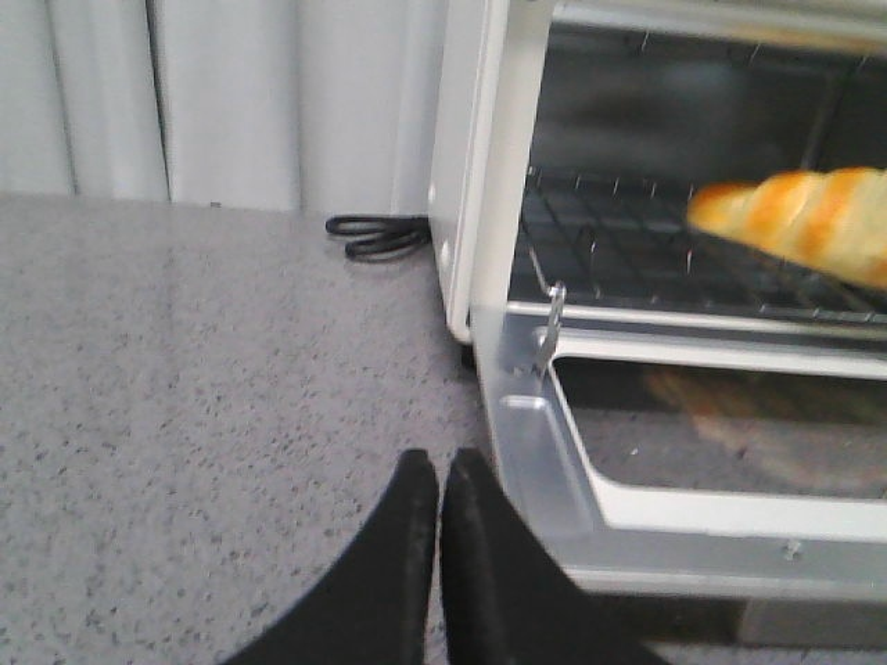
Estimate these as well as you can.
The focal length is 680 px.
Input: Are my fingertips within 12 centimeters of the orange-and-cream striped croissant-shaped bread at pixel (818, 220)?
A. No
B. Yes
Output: A
